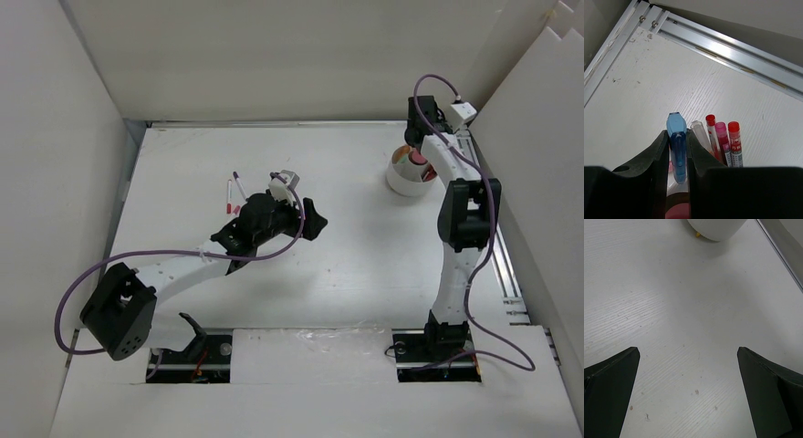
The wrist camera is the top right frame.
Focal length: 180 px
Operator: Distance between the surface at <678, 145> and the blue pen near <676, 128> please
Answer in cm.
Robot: As the crow flies, the surface at <678, 145> to the blue pen near <676, 128> is 1.2 cm.
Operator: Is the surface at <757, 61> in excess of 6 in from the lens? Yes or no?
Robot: yes
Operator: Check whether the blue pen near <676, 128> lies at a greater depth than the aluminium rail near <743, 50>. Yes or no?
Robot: no
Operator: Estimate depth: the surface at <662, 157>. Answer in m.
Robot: Relative to the camera, the surface at <662, 157> sits at a depth of 0.092 m.
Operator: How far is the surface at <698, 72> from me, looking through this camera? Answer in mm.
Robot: The z-distance from the camera to the surface at <698, 72> is 303 mm.
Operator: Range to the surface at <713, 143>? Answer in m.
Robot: Measured from the camera, the surface at <713, 143> is 0.159 m away.
